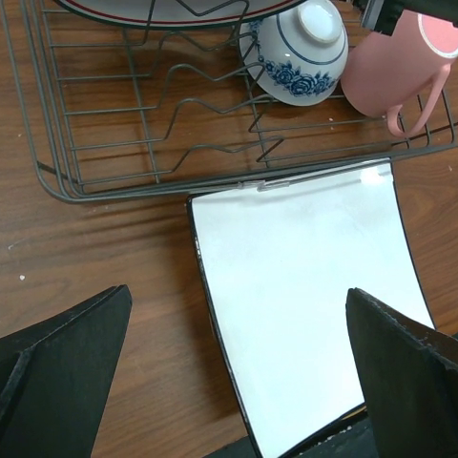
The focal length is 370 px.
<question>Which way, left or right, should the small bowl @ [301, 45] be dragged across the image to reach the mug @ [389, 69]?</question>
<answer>right</answer>
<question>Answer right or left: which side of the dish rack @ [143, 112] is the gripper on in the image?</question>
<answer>right</answer>
